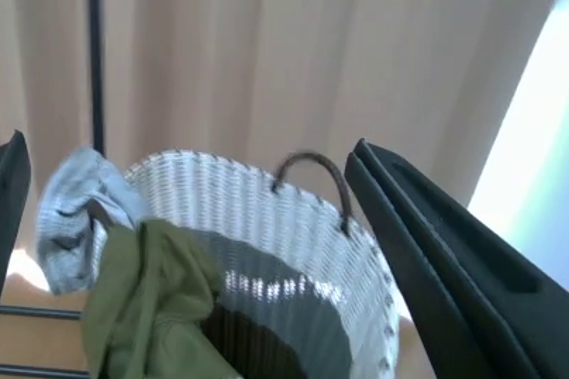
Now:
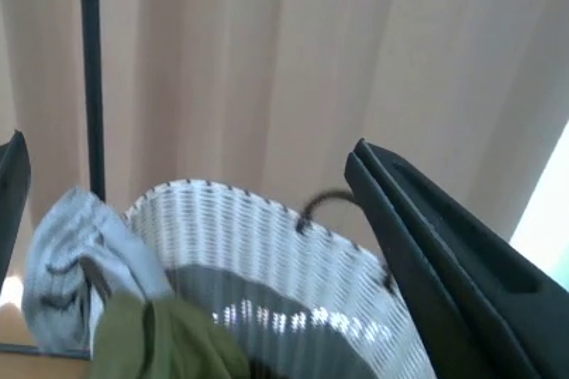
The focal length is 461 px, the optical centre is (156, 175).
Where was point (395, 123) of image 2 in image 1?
[365, 105]
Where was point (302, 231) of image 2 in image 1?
[275, 191]
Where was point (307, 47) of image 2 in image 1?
[285, 36]
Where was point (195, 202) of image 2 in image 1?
[184, 171]
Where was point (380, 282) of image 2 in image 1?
[339, 228]
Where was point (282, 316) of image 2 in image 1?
[260, 269]
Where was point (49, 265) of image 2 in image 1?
[60, 210]
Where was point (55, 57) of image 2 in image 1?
[60, 44]
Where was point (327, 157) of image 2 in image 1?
[305, 136]
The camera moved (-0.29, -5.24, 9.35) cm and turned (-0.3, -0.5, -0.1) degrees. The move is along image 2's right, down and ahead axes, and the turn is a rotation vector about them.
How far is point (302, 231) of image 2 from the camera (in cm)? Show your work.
Same point in image 1: (275, 191)
Lens distortion: small
Without the rotation = (275, 191) rotated by (0.3, 0.5, 0.1) degrees = (279, 189)
Disparity in y = 189 − 231 = -42 px
Pixels from centre = 189 − 175 = 14 px
Depth = (focal length × move down − pixels from centre × move ahead) ÷ disparity = (461 × (-5.24) − 14 × 9.35) ÷ (-42) = (-2415.64 − 130.9) ÷ (-42) = -2546.54 ÷ (-42) = 60.6 cm
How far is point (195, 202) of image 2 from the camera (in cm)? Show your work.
Same point in image 1: (184, 171)
Lens distortion: small
Without the rotation = (184, 171) rotated by (0.3, 0.5, 0.1) degrees = (188, 169)
Disparity in y = 169 − 202 = -33 px
Pixels from centre = 169 − 175 = -6 px
Depth = (focal length × move down − pixels from centre × move ahead) ÷ disparity = (461 × (-5.24) − (-6) × 9.35) ÷ (-33) = (-2415.64 − (-56.1)) ÷ (-33) = -2359.54 ÷ (-33) = 71.5 cm
